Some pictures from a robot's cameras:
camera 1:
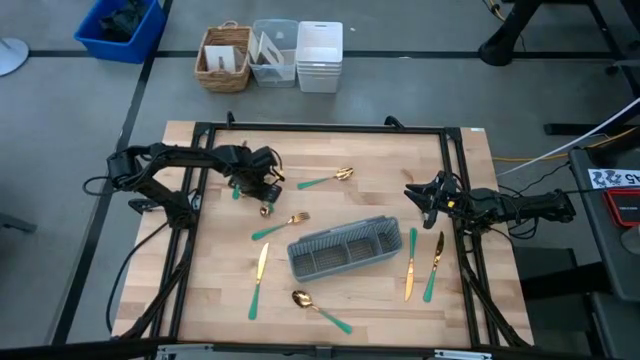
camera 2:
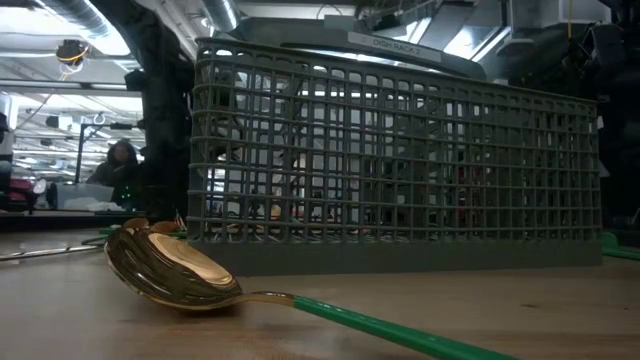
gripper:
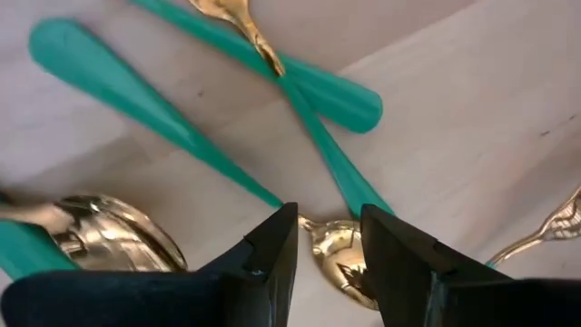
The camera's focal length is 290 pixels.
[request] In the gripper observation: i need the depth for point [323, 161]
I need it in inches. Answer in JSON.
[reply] {"value_in": 5.1}
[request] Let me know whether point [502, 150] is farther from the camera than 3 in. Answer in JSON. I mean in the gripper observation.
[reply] {"value": true}
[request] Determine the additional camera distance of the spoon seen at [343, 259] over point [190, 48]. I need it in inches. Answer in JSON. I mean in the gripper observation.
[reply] {"value_in": 1.6}
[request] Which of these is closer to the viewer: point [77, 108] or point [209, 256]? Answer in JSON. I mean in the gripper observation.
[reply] {"value": "point [77, 108]"}
